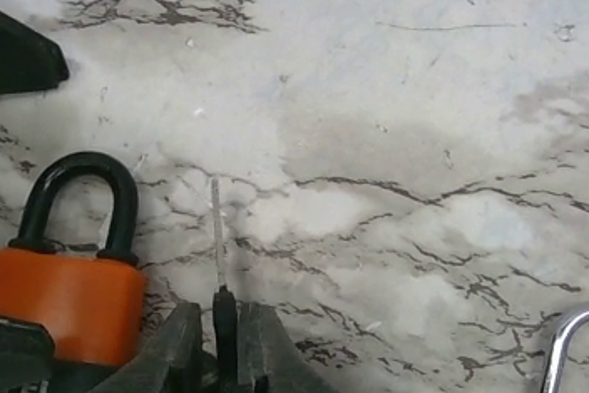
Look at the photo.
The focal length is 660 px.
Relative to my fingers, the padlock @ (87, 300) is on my left.
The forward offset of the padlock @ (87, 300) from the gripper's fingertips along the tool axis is 1.0 centimetres.
